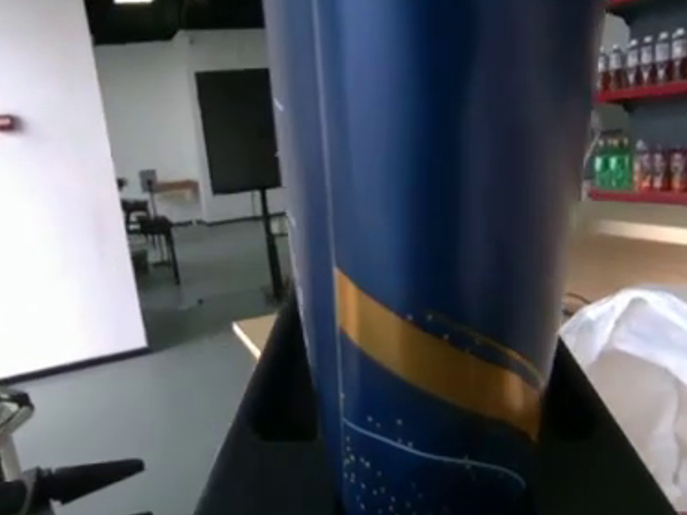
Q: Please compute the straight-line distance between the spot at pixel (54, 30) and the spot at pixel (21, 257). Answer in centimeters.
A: 150.8cm
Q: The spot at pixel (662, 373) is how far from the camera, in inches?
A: 19.5in
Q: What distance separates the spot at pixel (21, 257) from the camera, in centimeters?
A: 410.6cm
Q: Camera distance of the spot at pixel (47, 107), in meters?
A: 4.079m
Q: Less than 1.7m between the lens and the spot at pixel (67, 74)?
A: no
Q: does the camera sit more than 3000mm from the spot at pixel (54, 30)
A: yes
